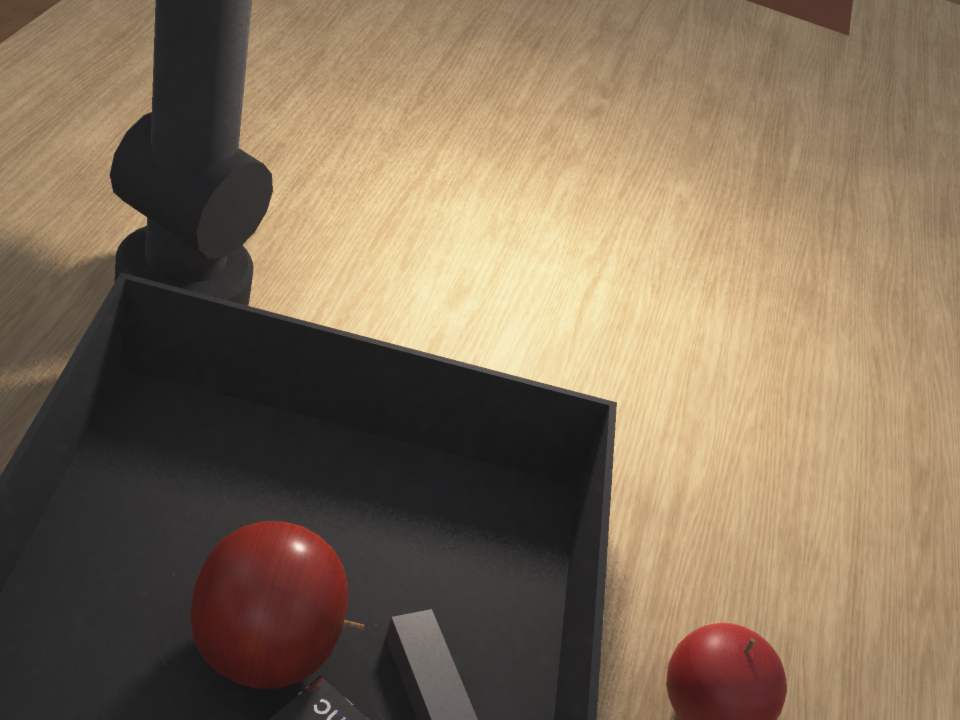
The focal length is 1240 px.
[request] At what distance from the camera does the spot at pixel (118, 250) appear?
a: 0.80 meters
b: 0.46 meters
[reply] a
[request] What distance separates the spot at pixel (718, 167) from the camera?
a: 0.72 meters
b: 1.12 meters
c: 0.47 meters
d: 0.30 meters
[reply] b
[request] In this image, which is closer: the spot at pixel (581, 270) or the spot at pixel (189, 185)?
a: the spot at pixel (581, 270)
b: the spot at pixel (189, 185)
[reply] b
[request] Between the spot at pixel (300, 502) and the spot at pixel (237, 304), what's the distance?
a: 0.48 meters
b: 0.24 meters
c: 0.12 meters
d: 0.96 meters
[reply] c
[request] Estimate the camera's range to the spot at pixel (600, 710).
a: 1.70 meters
b: 2.73 meters
c: 0.66 meters
d: 1.06 meters
[reply] c
[request] Is the spot at pixel (300, 502) at less than 1 meter from the camera?
a: Yes
b: No
[reply] a
[request] What's the as-the-crow-flies distance from the spot at pixel (600, 710) to the spot at pixel (189, 185)?
a: 0.38 meters
b: 0.71 meters
c: 1.34 meters
[reply] a
